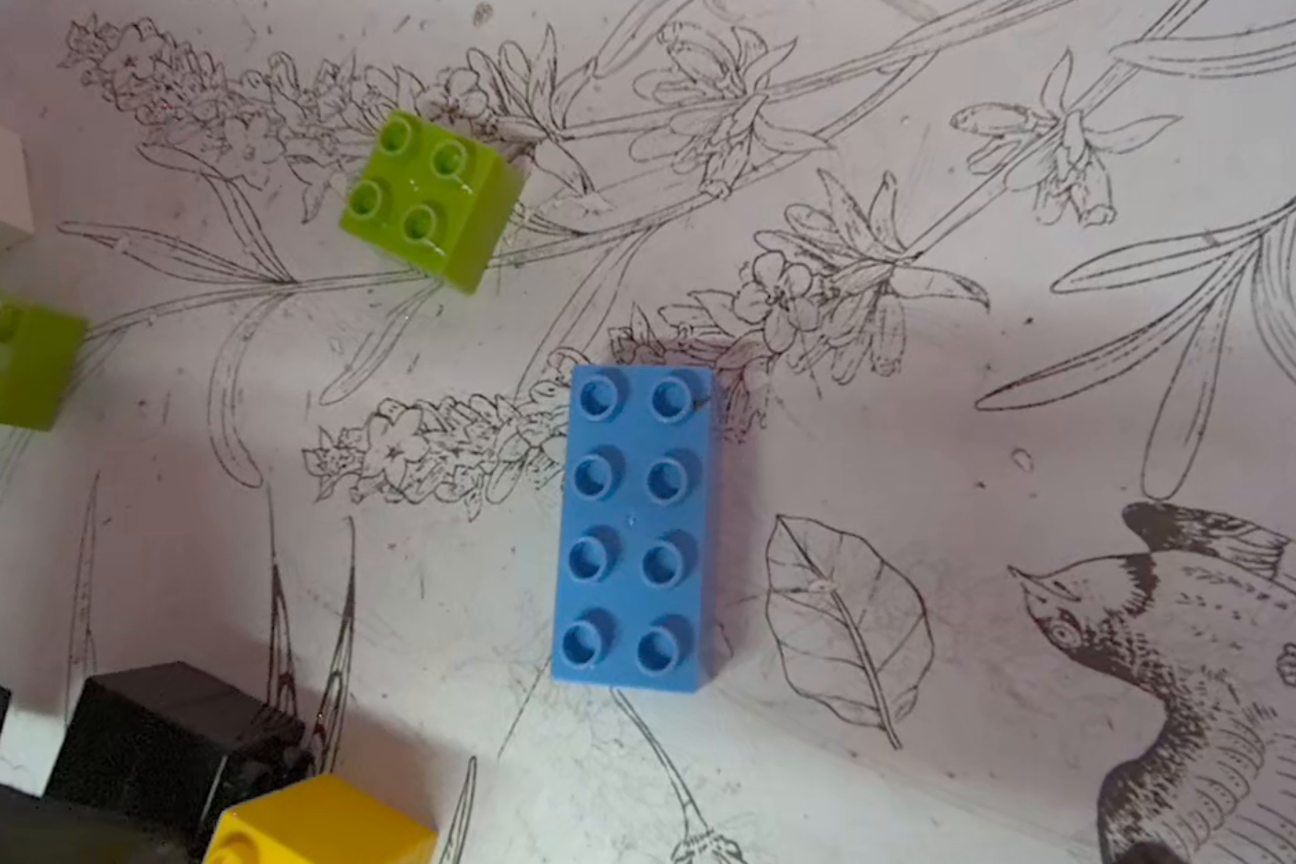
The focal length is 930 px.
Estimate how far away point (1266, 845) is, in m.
0.18
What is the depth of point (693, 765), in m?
0.20
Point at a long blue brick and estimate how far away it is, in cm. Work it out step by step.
Position in the image: (636, 524)
Endpoints: (561, 525), (713, 530)
Size in the image = √((713 − 561)² + (530 − 525)²) = 152 px
Real size ≈ 3.3 cm
Depth = focal length × real size ÷ size in the image = 930 × 3.3 ÷ 152 = 20.2 cm
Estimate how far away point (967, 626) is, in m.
0.20
